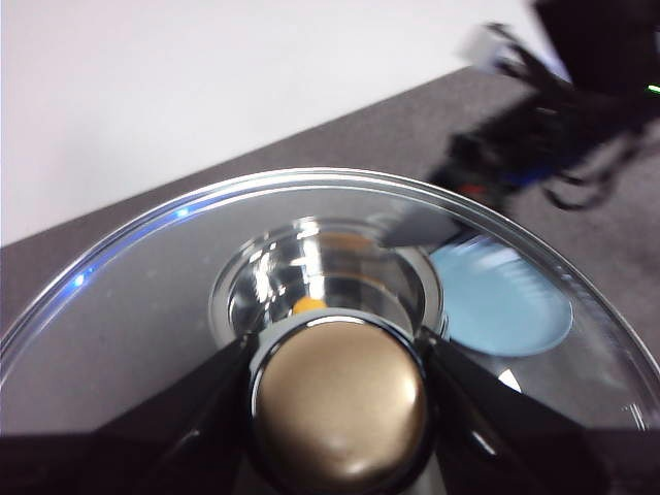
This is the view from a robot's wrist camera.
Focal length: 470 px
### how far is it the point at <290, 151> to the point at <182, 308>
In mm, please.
785 millimetres

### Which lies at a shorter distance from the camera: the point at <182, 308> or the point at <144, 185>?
the point at <182, 308>

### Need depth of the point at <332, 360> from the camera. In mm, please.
101 millimetres

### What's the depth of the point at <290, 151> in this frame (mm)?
932 millimetres

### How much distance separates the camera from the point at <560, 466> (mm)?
62 millimetres

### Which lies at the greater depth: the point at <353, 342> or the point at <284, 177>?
the point at <284, 177>

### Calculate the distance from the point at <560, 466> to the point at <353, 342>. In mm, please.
49 millimetres

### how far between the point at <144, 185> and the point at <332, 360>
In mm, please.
844 millimetres

